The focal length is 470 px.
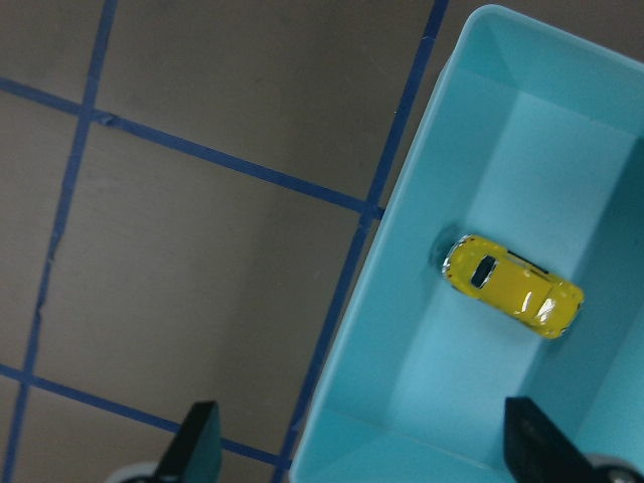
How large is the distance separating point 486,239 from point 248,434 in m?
0.265

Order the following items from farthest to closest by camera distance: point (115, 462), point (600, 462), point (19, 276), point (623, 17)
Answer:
point (115, 462) → point (19, 276) → point (600, 462) → point (623, 17)

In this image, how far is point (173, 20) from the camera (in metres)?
0.358

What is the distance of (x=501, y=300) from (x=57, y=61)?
390 millimetres

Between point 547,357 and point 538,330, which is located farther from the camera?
point 547,357

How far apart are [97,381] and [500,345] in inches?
13.85

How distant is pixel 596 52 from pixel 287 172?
8.68 inches

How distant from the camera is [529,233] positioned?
37.2 cm

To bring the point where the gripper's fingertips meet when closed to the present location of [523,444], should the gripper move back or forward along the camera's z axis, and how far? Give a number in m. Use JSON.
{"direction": "back", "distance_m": 0.029}

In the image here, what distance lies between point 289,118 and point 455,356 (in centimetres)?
23.8

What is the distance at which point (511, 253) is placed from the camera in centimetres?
36.5

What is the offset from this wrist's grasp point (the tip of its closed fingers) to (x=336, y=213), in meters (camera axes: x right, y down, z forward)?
(-0.002, -0.080, 0.218)

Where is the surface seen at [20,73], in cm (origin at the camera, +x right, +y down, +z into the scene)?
(-24.2, -13.4, 37.1)

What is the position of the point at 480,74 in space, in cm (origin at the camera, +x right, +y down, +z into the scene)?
(11.8, -12.6, 35.2)

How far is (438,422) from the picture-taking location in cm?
40.3

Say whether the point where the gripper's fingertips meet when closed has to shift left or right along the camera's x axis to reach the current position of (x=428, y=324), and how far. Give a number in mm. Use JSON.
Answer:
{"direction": "right", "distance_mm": 74}

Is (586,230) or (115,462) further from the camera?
(115,462)

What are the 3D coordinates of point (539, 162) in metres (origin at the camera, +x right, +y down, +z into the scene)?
(0.167, -0.061, 0.362)

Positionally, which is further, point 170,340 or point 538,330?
point 170,340

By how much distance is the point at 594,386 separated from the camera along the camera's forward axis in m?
0.391

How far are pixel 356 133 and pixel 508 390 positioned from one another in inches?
9.85

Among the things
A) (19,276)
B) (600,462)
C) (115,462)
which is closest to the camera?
(600,462)

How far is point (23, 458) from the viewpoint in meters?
0.434

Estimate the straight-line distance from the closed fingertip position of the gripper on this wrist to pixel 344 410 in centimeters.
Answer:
25.8

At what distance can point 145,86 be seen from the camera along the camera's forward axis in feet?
1.208

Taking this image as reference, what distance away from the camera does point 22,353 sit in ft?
1.360

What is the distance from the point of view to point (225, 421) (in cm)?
41.6
